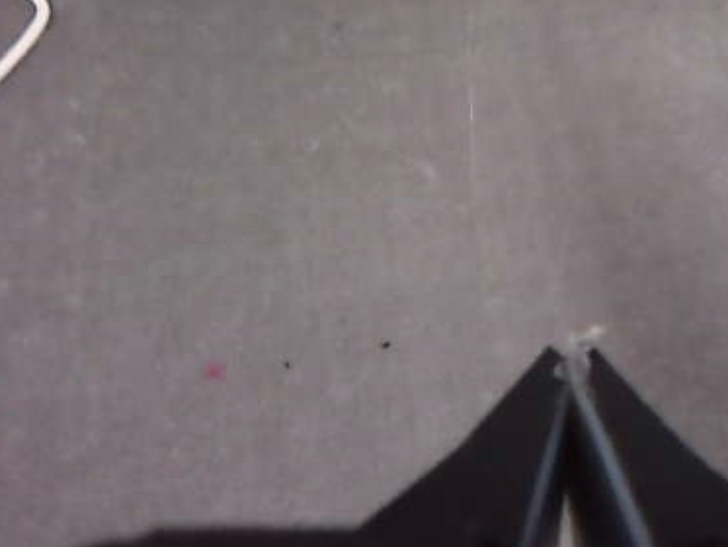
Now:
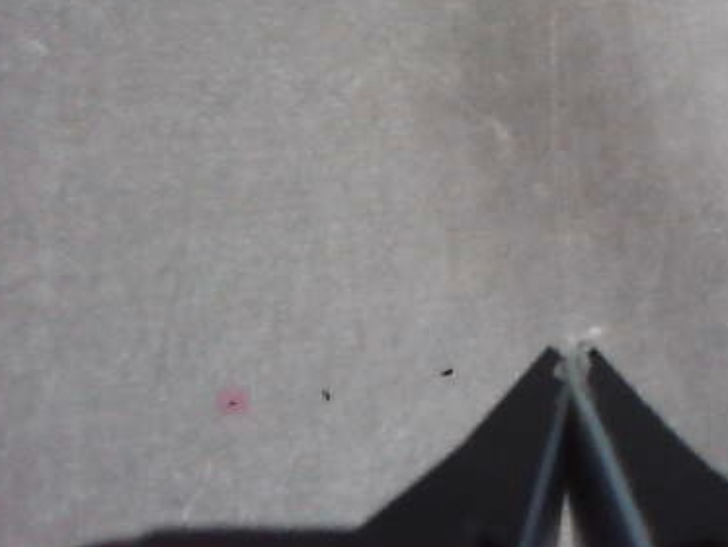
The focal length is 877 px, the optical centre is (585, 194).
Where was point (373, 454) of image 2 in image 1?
[324, 406]
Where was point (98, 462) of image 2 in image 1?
[110, 416]
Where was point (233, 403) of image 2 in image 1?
[213, 372]
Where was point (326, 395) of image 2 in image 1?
[287, 364]
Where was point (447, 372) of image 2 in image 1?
[386, 344]
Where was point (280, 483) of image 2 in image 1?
[249, 429]
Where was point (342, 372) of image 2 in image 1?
[300, 347]
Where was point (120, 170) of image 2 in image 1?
[134, 216]
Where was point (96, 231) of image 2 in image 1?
[115, 257]
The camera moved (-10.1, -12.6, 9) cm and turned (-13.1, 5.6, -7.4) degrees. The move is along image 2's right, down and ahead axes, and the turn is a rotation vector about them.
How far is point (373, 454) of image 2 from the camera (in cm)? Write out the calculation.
Match in image 1: (324, 406)
Lens distortion: small
With the camera's turn undone = (324, 406) rotated by (13.1, -5.6, 7.4) degrees = (222, 165)
Shift in y = 165 - 454 = -289 px
Pixels from centre = 165 - 194 = -29 px
Depth = (focal length × move down - pixels from centre × move ahead) / shift = (877 × (-12.6) - (-29) × 9) / (-289) = (-11050.2 - (-261)) / (-289) = -10789.2 / (-289) = 37.3 cm
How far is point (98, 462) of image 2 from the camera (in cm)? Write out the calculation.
Match in image 1: (110, 416)
Lens distortion: small
With the camera's turn undone = (110, 416) rotated by (13.1, -5.6, 7.4) degrees = (-7, 148)
Shift in y = 148 - 462 = -314 px
Pixels from centre = 148 - 194 = -46 px
Depth = (focal length × move down - pixels from centre × move ahead) / shift = (877 × (-12.6) - (-46) × 9) / (-314) = (-11050.2 - (-414)) / (-314) = -10636.2 / (-314) = 33.9 cm
